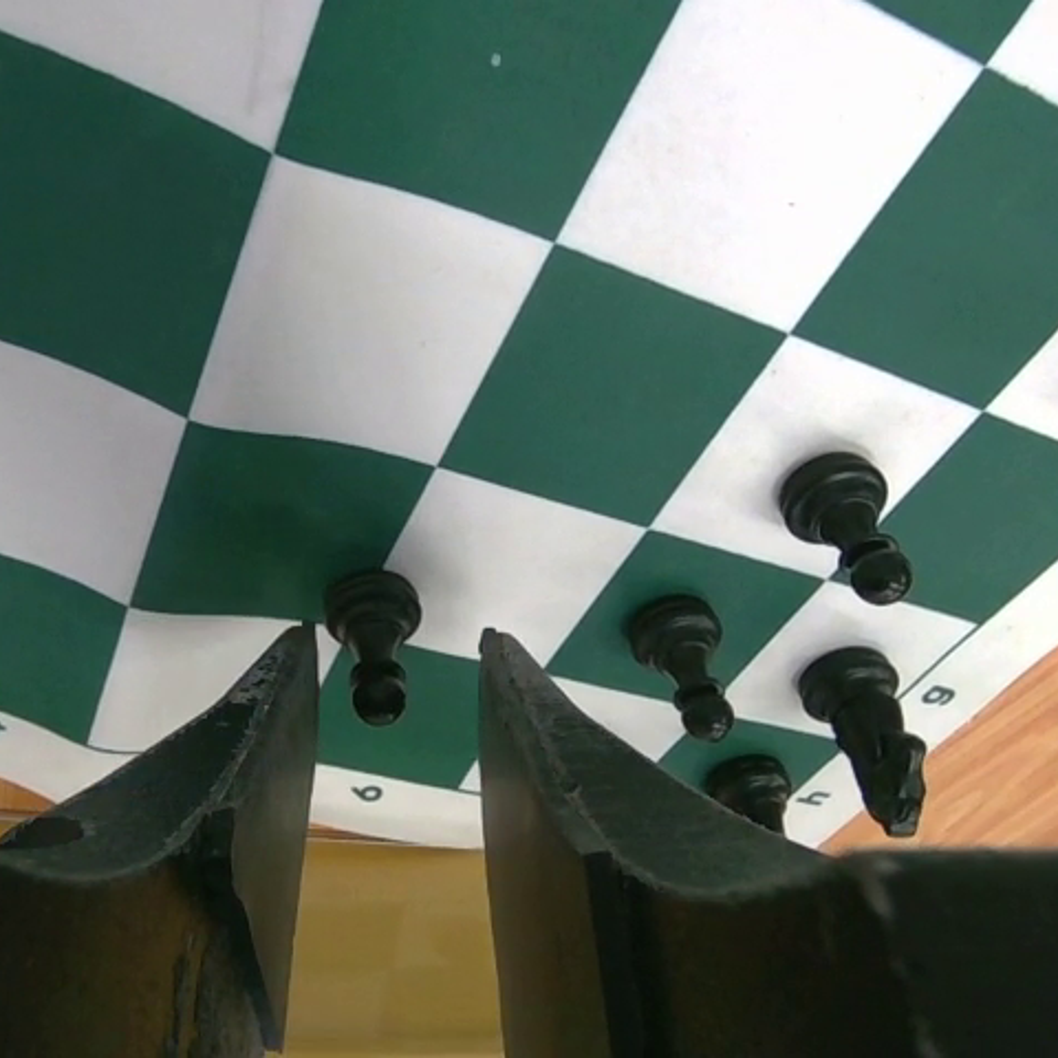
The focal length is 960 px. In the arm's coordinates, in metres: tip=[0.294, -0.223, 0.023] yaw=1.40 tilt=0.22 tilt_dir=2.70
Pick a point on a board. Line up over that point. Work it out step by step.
Board: at (29, 325)
Going straight down, the gripper lands at: (398, 651)
Offset right in the image ~ -0.047 m
Offset up in the image ~ 0.052 m
Image right, in the arm's axes = (cos(yaw), sin(yaw)) = (cos(1.40), sin(1.40)) = (0.170, 0.985)
Image up, in the arm's axes = (-sin(yaw), cos(yaw)) = (-0.985, 0.170)
Move = offset right * image right + offset up * image up = -0.047 * (0.170, 0.985) + 0.052 * (-0.985, 0.170) = (-0.059, -0.037) m
New position = tip + move = (0.294, -0.223) + (-0.059, -0.037) = (0.235, -0.260) m
Distance to move = sqrt((-0.059)**2 + (-0.037)**2) = 0.070 m
Lined up already (within 0.02 m)? 0.070 >= 0.02, so no
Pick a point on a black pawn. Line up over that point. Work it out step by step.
Black pawn: at (834, 494)
Going straight down, the gripper lands at: (398, 651)
Offset right in the image ~ 0.066 m
Offset up in the image ~ 0.025 m
Image right, in the arm's axes = (cos(yaw), sin(yaw)) = (cos(1.40), sin(1.40)) = (0.170, 0.985)
Image up, in the arm's axes = (-sin(yaw), cos(yaw)) = (-0.985, 0.170)
Move = offset right * image right + offset up * image up = 0.066 * (0.170, 0.985) + 0.025 * (-0.985, 0.170) = (-0.013, 0.069) m
New position = tip + move = (0.294, -0.223) + (-0.013, 0.069) = (0.281, -0.154) m
Distance to move = sqrt((-0.013)**2 + 0.069**2) = 0.070 m
Lined up already (within 0.02 m)? 0.070 >= 0.02, so no
